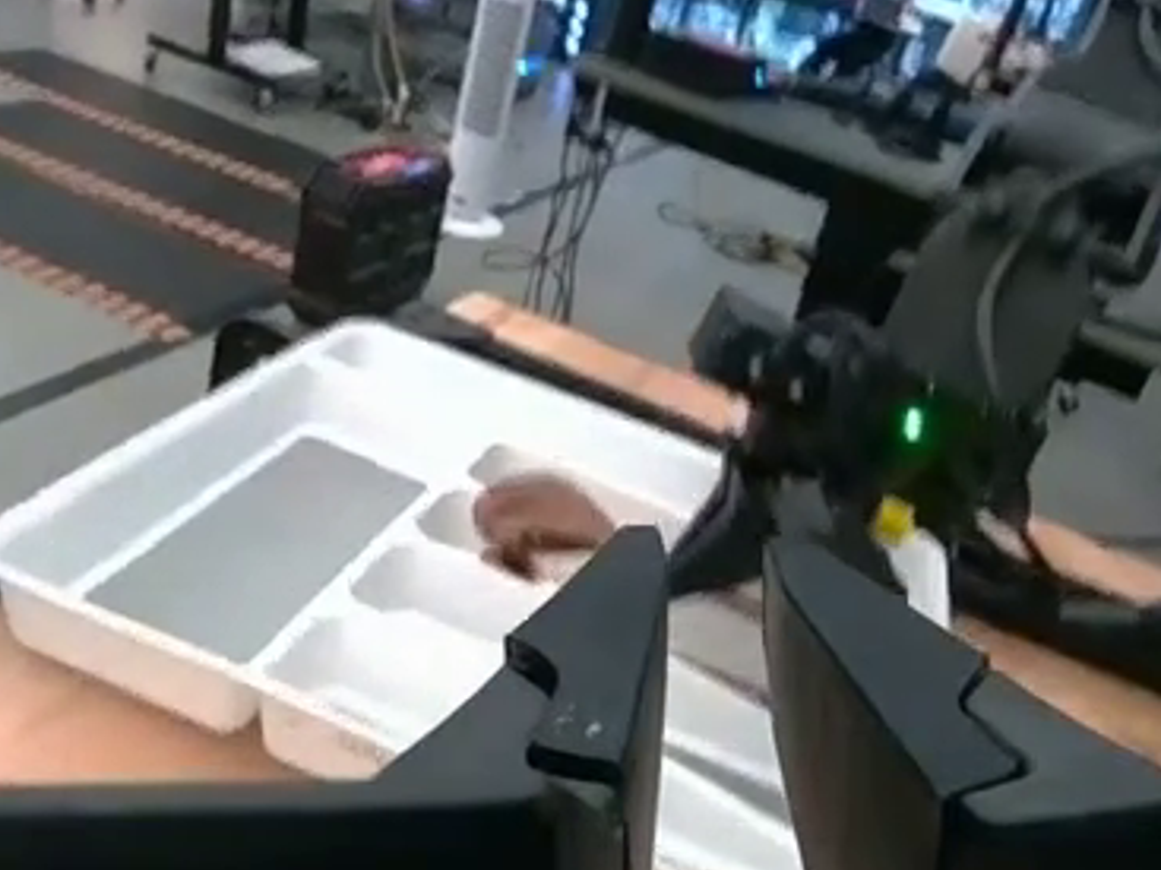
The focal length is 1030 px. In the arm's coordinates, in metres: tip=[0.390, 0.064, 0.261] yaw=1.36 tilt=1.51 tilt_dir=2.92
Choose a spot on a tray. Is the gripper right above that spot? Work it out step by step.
Tray: at (219, 548)
Where the gripper would land: below the picture
Offset right in the picture ≈ -0.159 m
Offset up in the picture ≈ 0.336 m
Picture right, in the arm's axes = (cos(yaw), sin(yaw)) = (cos(1.36), sin(1.36)) = (0.209, 0.978)
Picture up, in the arm's axes = (-sin(yaw), cos(yaw)) = (-0.978, 0.209)
Move = offset right × picture right + offset up × picture up = -0.159 × (0.209, 0.978) + 0.336 × (-0.978, 0.209) = (-0.362, -0.085) m
Target = tip + move = (0.390, 0.064) + (-0.362, -0.085) = (0.028, -0.021) m
Distance to move = √((-0.362)² + (-0.085)²) = 0.372 m
Lined up (within 0.02 m)? 0.372 ≥ 0.02, so no
